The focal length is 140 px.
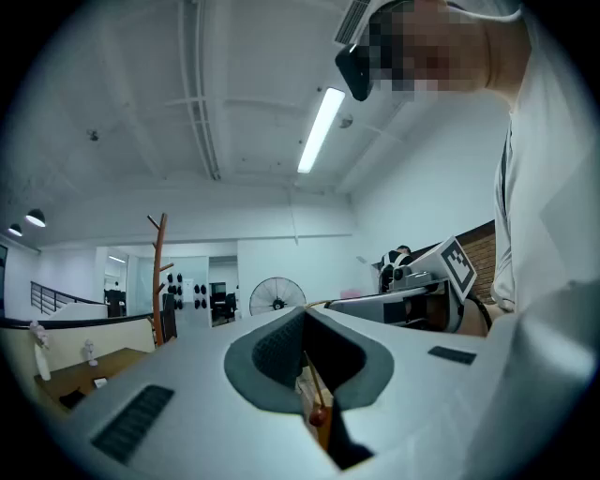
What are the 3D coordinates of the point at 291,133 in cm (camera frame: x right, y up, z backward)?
(-16.5, 164.5, -192.0)

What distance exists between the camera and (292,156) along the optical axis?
2.357 m

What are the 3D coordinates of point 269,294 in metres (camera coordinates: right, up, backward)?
(-0.460, -0.809, -1.926)

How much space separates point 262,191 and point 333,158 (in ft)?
4.861

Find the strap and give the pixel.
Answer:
(314,380)

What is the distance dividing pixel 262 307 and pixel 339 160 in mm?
2802

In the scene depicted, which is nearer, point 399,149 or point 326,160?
point 399,149

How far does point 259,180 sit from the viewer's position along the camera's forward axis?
8.727 ft

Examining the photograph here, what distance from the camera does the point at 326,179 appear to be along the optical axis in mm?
2856

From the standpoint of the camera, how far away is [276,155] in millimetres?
2300

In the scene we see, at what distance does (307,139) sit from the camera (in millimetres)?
1527

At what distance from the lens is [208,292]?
11.215ft

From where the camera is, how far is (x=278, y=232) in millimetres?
2524

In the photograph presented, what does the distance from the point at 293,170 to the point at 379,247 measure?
2.242m

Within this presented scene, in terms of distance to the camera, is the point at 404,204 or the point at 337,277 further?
the point at 337,277

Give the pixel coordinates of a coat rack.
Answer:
(156, 280)

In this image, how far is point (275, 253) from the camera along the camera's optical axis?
241.9cm

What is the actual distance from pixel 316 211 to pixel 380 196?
127.1cm

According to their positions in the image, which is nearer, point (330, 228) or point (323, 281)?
point (323, 281)
